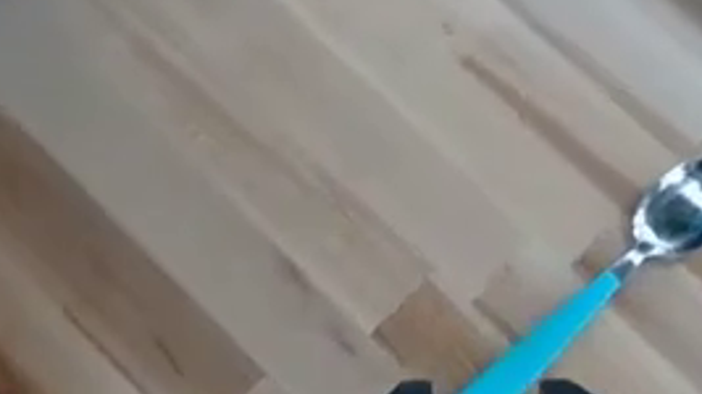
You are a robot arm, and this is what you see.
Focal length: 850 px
> Between the spoon at (592, 311) and the point at (35, 130), what's the distance (centimetres)? Use a full sentence.
The distance of the spoon at (592, 311) from the point at (35, 130) is about 27.6 cm.
> What's the depth of the point at (56, 387) in this frame (centimetres)? Use a full sentence.
Relative to the camera, the point at (56, 387) sits at a depth of 36.9 cm.
> What distance separates the spoon at (592, 311) from the camera (centimetres)? Use a full sentence.
The estimated depth of the spoon at (592, 311) from the camera is 39.0 cm.
> For this image, determine the depth of the point at (585, 190). [centimetres] Use a full sentence.
The z-distance from the camera to the point at (585, 190) is 42.8 cm.
> What's the distance to the point at (35, 130) from the camera position (centimetres)? Use a full sentence.
The photo places the point at (35, 130) at a depth of 41.9 cm.
> What's the camera depth reading for the point at (245, 14) (centimetres)? Use a full sentence.
Measured from the camera, the point at (245, 14) is 45.5 cm away.
> How far apart, point to point, are the point at (524, 190) and the point at (245, 14) (centimetres)? Use a full sentence.
Between the point at (524, 190) and the point at (245, 14), the distance is 17.0 cm.
> The point at (69, 158) from the point at (403, 206), distance (centimetres)? Use a full sentence.
The point at (69, 158) and the point at (403, 206) sit about 15.9 cm from each other.
